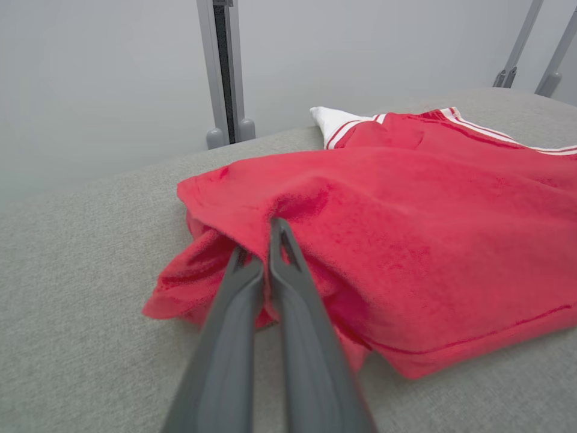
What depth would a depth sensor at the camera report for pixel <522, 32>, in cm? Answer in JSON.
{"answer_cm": 96.3}
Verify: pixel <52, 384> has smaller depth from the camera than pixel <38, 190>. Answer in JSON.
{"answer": true}
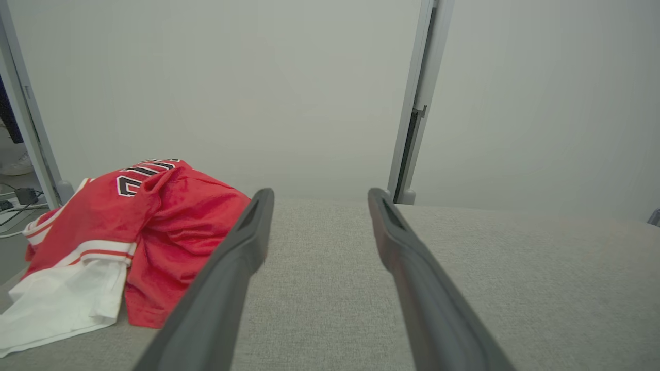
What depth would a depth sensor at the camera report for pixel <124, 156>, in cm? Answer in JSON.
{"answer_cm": 68.4}
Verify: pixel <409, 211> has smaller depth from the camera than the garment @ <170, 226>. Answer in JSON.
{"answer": false}
